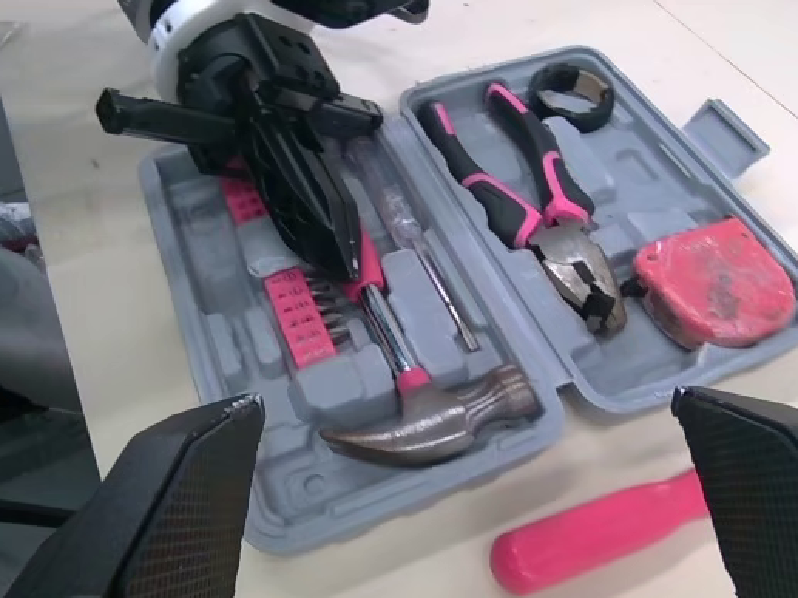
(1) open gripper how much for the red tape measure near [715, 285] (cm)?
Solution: Roughly 5.9 cm.
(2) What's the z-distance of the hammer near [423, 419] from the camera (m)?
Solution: The camera is 0.214 m from the hammer near [423, 419].
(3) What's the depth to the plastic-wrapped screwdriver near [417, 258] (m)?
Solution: Estimated at 0.258 m.
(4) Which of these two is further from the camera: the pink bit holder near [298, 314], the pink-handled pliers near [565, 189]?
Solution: The pink-handled pliers is farther.
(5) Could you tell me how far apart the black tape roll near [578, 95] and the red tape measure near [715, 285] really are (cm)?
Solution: They're about 14.2 cm apart.
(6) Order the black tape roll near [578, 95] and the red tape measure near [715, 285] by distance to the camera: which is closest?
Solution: the red tape measure
